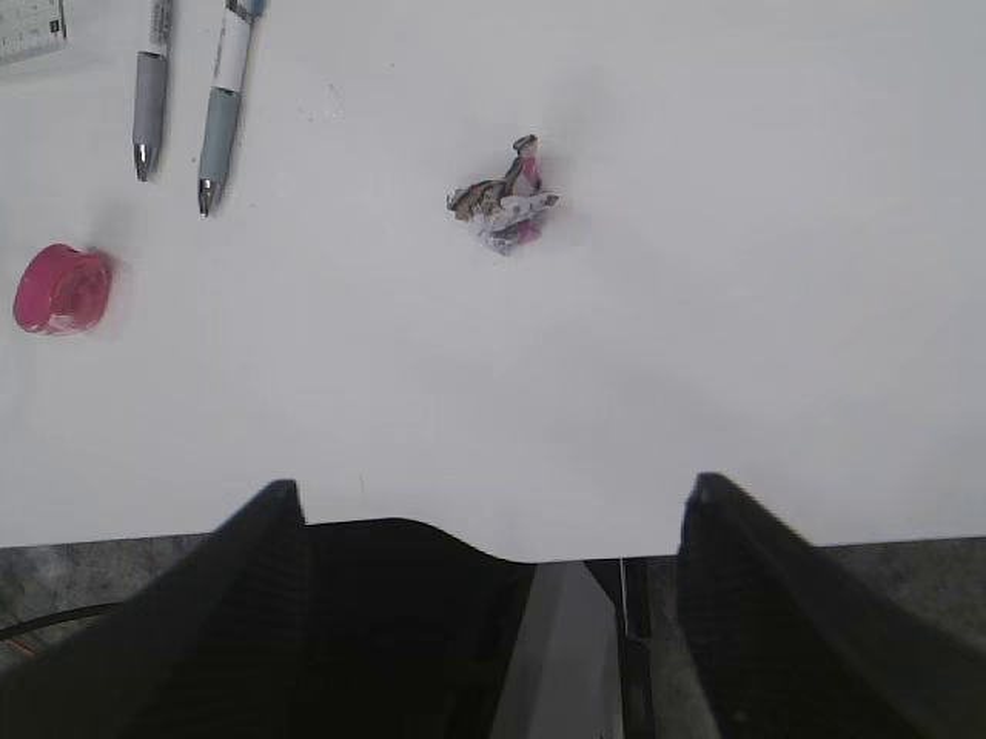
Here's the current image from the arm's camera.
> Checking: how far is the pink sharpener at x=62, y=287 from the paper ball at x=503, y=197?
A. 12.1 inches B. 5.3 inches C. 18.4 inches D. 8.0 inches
D. 8.0 inches
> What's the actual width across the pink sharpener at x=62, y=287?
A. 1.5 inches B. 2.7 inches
A. 1.5 inches
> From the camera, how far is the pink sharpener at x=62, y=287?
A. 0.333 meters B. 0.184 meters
A. 0.333 meters
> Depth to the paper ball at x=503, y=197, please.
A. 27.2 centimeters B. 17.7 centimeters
A. 27.2 centimeters
